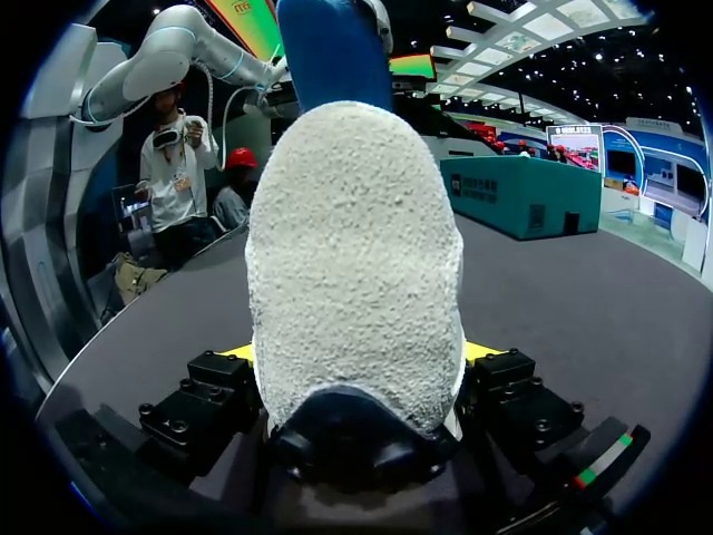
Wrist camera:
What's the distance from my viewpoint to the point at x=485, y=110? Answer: 4.581 meters, roughly.
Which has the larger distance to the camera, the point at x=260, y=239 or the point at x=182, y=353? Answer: The farther one is the point at x=182, y=353.
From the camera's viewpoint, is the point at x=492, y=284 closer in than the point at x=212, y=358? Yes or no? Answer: no
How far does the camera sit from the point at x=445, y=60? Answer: Roughly 4.142 meters.
